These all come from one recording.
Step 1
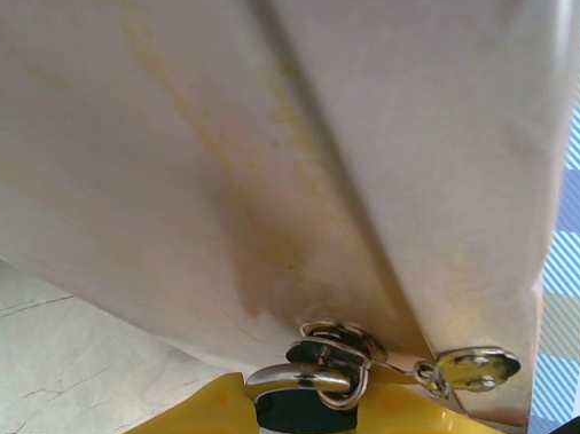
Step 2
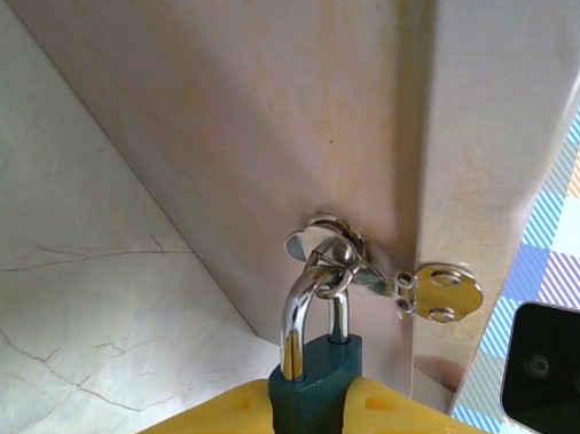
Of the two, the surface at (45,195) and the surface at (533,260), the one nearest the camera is the surface at (45,195).
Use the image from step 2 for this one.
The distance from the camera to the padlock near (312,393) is 79mm.
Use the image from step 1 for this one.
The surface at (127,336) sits 149mm from the camera.
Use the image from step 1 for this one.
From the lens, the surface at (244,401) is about 78mm away.
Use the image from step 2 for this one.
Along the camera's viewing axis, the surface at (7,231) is 86mm out.
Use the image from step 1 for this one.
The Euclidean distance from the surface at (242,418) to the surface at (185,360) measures 108mm.
